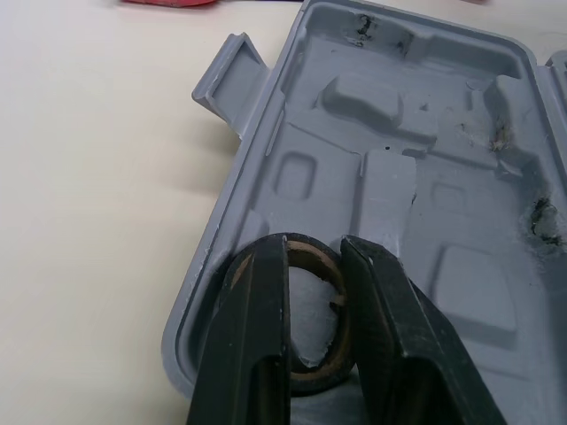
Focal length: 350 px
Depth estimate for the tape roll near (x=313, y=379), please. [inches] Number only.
3.2
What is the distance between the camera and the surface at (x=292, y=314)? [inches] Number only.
3.7
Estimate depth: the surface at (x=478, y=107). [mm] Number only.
167
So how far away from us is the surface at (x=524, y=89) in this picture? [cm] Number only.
15.9
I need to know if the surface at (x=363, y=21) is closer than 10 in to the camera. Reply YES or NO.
YES
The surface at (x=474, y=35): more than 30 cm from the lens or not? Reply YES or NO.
NO
